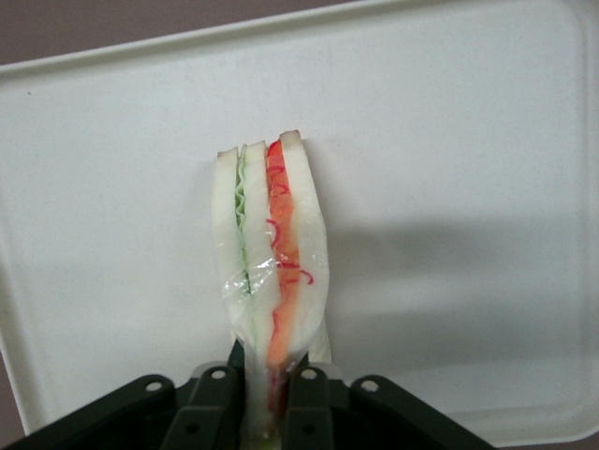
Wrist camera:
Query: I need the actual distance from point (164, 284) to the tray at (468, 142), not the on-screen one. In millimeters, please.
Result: 202 mm
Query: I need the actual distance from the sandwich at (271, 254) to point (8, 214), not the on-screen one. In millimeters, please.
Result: 195 mm
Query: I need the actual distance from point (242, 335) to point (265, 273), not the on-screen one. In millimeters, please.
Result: 24 mm
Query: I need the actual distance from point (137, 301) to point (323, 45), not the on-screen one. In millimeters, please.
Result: 192 mm
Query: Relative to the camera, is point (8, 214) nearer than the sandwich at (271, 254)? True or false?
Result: False
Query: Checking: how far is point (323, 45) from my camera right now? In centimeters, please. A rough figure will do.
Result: 20 cm
